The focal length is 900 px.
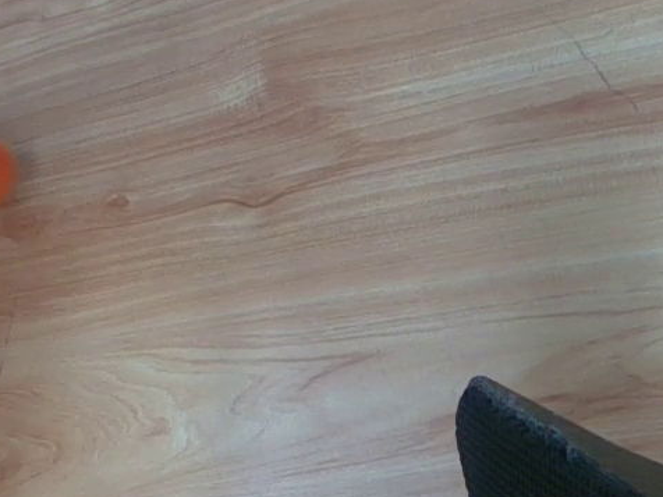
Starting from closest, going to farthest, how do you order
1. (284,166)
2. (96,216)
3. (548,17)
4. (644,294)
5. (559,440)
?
(559,440)
(644,294)
(548,17)
(284,166)
(96,216)

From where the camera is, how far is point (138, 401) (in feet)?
1.10

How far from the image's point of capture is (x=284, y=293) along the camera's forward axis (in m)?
0.32

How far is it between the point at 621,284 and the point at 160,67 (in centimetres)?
18.8

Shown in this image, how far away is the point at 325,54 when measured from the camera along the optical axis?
331mm

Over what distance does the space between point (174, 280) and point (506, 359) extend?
0.408 feet

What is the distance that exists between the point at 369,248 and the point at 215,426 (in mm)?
85

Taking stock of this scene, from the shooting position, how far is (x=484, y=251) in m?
0.30

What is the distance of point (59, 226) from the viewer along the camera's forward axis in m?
0.36

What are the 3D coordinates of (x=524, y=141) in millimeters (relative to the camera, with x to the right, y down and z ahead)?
(61, -34, 303)

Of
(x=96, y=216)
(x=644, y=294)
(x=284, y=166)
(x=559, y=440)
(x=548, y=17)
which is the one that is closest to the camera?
(x=559, y=440)

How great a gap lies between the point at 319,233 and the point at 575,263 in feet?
0.28

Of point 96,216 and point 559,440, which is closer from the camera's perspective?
point 559,440

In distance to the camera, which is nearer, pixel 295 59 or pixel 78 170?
pixel 295 59

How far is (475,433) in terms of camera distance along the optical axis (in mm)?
144

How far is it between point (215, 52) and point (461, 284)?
13.1 centimetres

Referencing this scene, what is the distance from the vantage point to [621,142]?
0.29 meters

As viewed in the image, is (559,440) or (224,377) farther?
(224,377)

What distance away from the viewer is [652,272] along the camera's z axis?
0.934ft

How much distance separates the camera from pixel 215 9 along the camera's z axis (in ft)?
1.15

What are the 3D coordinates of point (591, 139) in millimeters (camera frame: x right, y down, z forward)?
(80, -34, 297)

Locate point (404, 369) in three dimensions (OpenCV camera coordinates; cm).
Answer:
(2.3, 4.0, 30.4)

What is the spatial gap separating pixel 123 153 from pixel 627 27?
18.5cm
